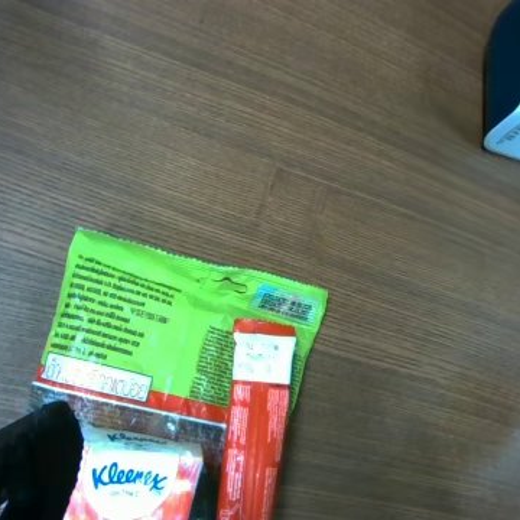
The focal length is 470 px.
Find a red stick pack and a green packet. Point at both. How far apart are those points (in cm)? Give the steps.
Red stick pack: pixel (265, 340), depth ≈ 24.6 cm
Green packet: pixel (139, 347), depth ≈ 22.8 cm
Gap across the image ≈ 5.9 cm
Depth gap = 24.6 - 22.8 = 1.8 cm
Total distance = √(gap across the image² + depth gap²) = √(5.9² + 1.8²) = 6.2 cm
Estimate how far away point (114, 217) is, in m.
0.257
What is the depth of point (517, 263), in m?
0.361
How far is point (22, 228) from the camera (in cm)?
23.9
